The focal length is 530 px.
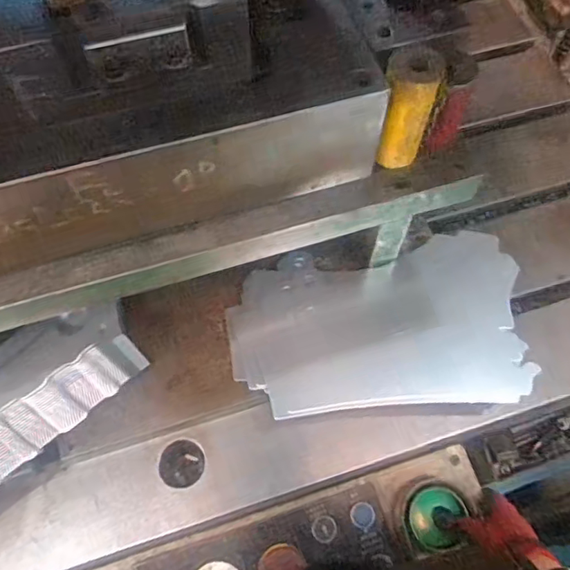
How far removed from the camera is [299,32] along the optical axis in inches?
17.94

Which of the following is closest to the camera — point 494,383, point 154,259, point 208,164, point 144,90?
point 144,90

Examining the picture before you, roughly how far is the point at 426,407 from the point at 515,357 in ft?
0.388

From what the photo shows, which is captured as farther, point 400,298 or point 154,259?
point 400,298

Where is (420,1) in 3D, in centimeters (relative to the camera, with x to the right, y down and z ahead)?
(12.9, -27.0, 50.7)

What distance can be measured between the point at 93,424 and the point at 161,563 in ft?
0.607

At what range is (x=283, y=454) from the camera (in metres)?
0.625

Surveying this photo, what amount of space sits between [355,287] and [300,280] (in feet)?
0.234

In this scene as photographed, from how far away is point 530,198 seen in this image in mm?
831

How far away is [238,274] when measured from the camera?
2.215 feet

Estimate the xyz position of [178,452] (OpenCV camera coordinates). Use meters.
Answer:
(-0.134, 0.210, 0.671)

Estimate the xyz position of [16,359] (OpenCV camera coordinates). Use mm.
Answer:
(-291, 81, 578)

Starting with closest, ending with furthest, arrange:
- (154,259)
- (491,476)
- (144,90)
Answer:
(144,90)
(154,259)
(491,476)

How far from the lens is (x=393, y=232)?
23.87 inches

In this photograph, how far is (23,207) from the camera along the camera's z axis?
443 mm

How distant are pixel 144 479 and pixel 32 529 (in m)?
0.127

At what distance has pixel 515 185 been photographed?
854mm

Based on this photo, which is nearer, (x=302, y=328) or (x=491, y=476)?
(x=302, y=328)

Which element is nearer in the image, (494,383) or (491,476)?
(494,383)

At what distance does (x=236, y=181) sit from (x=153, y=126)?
0.087 meters

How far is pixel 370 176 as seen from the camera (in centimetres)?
54.9

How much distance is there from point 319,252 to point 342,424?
0.217m

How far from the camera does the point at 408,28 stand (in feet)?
1.682
